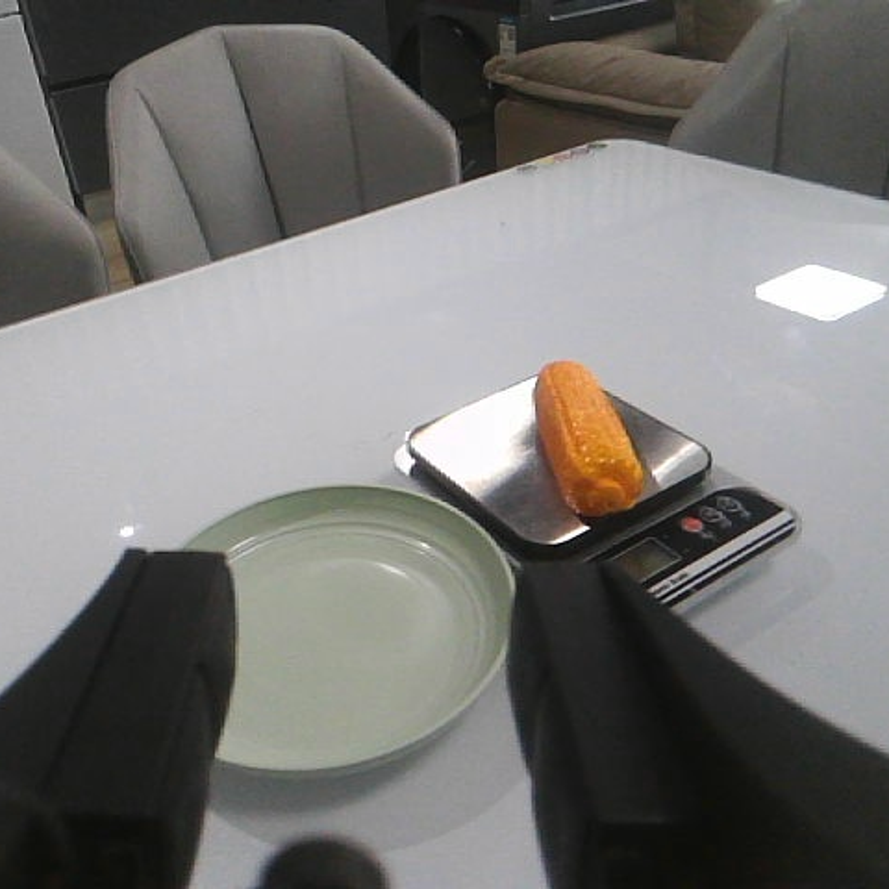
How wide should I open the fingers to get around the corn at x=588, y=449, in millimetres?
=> Close to 46 mm.
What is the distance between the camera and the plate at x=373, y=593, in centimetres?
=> About 49.8 cm.
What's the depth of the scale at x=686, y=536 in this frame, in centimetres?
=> 49.0 cm, roughly.
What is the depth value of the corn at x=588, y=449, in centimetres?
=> Around 47.9 cm.
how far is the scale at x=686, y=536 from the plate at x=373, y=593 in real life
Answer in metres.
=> 0.172 m
